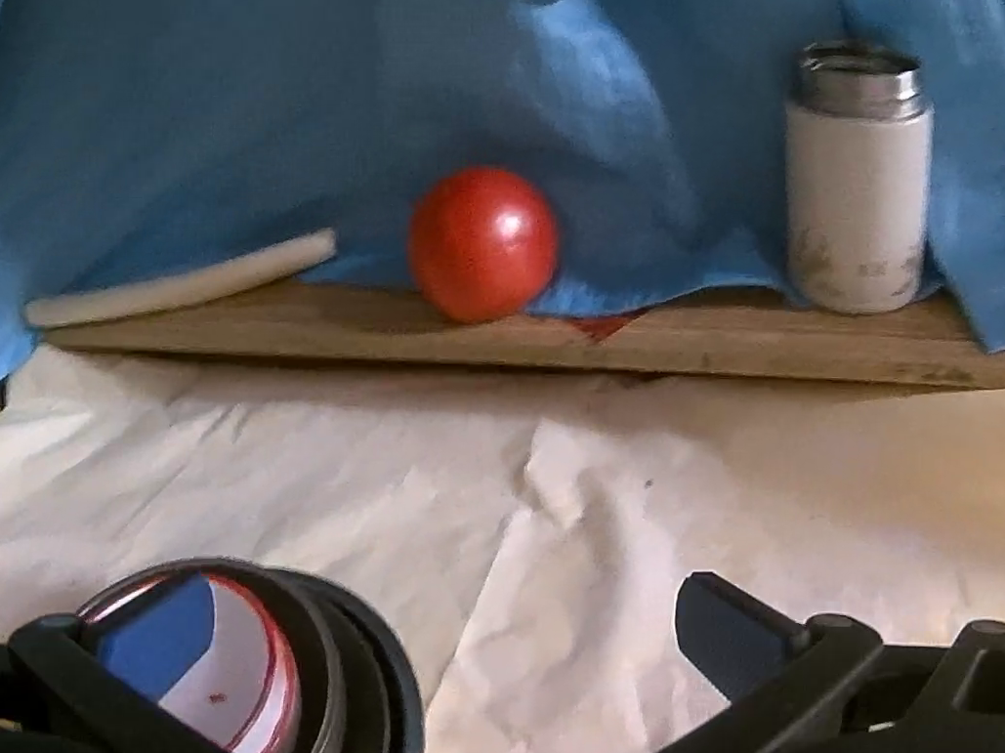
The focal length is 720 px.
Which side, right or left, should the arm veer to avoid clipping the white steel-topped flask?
left

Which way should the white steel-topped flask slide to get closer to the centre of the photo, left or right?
left

